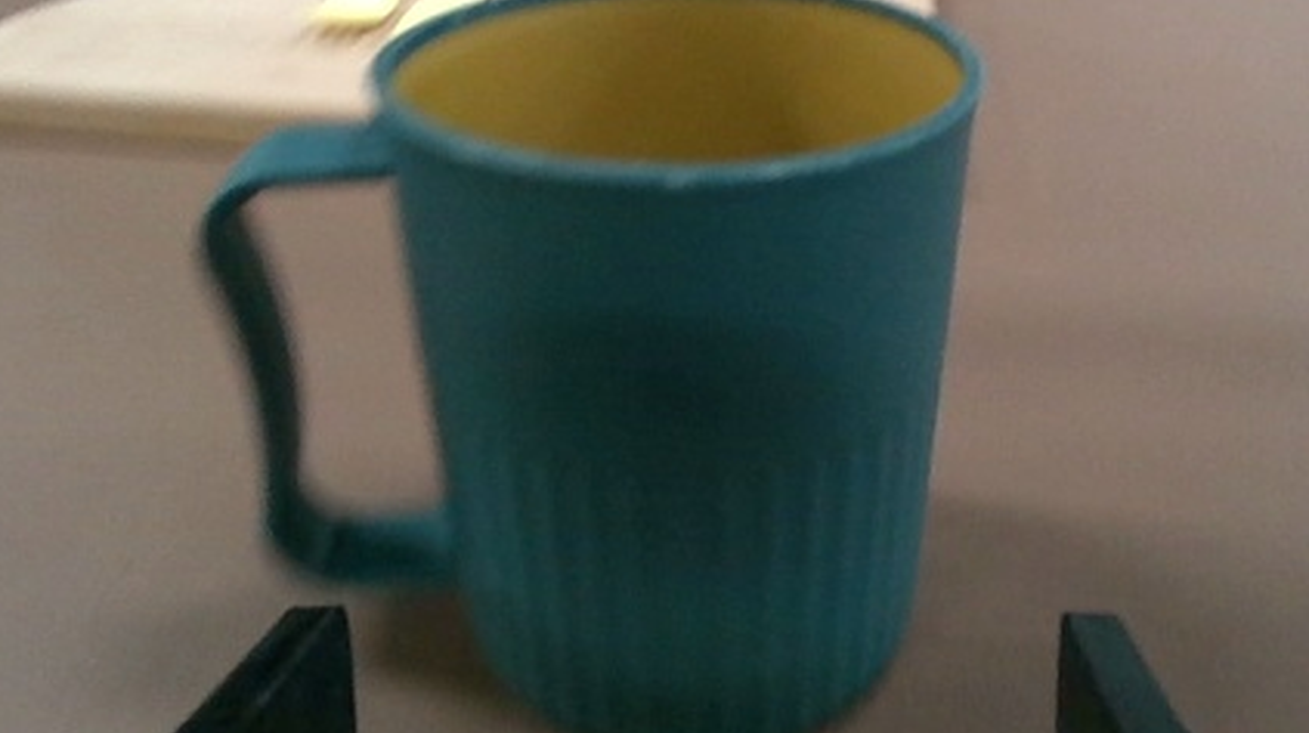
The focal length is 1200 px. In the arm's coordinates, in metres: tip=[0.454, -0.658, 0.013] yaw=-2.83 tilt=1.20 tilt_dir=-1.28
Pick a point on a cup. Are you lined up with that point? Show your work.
Cup: pixel (679, 196)
Spot straight below the gripper: (704, 680)
Gap right in the image ≈ -0.003 m
Gap up in the image ≈ 0.001 m
Image right, in the arm's axes = (cos(yaw), sin(yaw)) = (cos(-2.83), sin(-2.83)) = (-0.952, -0.307)
Image up, in the arm's axes = (-sin(yaw), cos(yaw)) = (0.307, -0.952)
Move = gap right × image right + gap up × image up = -0.003 × (-0.952, -0.307) + 0.001 × (0.307, -0.952) = (0.003, 0.000) m
Target = tip + move = (0.454, -0.658) + (0.003, 0.000) = (0.457, -0.658) m
Length of the move = √(0.003² + 0.000²) = 0.003 m
Lined up (within 0.02 m)? 0.003 < 0.02, so yes
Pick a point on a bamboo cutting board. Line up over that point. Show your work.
Bamboo cutting board: pixel (196, 51)
Spot straight below the gripper: (704, 680)
Gap right in the image ≈ -0.184 m
Gap up in the image ≈ 0.269 m
Image right, in the arm's axes = (cos(yaw), sin(yaw)) = (cos(-2.83), sin(-2.83)) = (-0.952, -0.307)
Image up, in the arm's axes = (-sin(yaw), cos(yaw)) = (0.307, -0.952)
Move = gap right × image right + gap up × image up = -0.184 × (-0.952, -0.307) + 0.269 × (0.307, -0.952) = (0.258, -0.200) m
Target = tip + move = (0.454, -0.658) + (0.258, -0.200) = (0.712, -0.858) m
Length of the move = √(0.258² + (-0.200)²) = 0.326 m
Lined up to begin with (within 0.02 m)? 0.326 ≥ 0.02, so no
